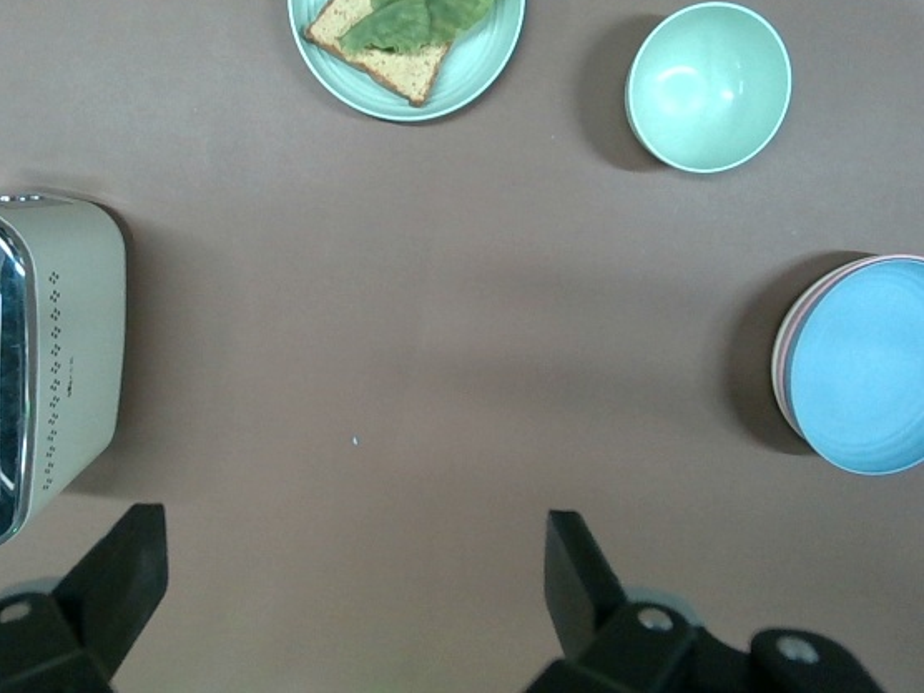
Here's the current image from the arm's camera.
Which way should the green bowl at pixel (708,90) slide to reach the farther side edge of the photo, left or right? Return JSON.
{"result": "left"}
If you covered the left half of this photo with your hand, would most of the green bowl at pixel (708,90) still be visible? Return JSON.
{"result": "yes"}
